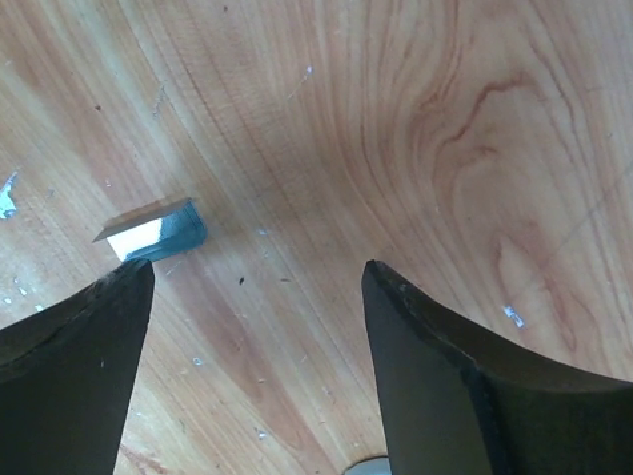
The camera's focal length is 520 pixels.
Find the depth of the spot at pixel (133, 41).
12.8 cm, roughly.
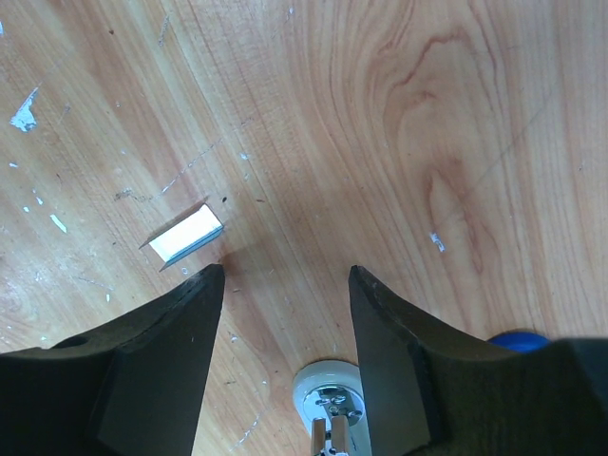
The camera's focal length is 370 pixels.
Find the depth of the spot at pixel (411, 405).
7.0 cm, roughly.
